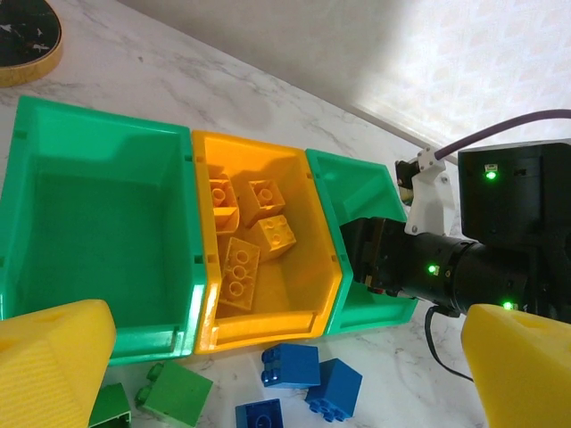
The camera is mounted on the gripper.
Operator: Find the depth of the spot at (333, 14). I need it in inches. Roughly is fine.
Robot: 19
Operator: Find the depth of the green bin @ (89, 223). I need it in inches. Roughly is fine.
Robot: 12
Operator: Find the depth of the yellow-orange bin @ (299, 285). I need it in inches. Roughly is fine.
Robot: 13
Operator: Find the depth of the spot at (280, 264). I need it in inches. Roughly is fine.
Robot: 15
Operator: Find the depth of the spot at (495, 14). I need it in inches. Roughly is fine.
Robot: 19
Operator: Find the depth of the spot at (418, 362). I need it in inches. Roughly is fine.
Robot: 16
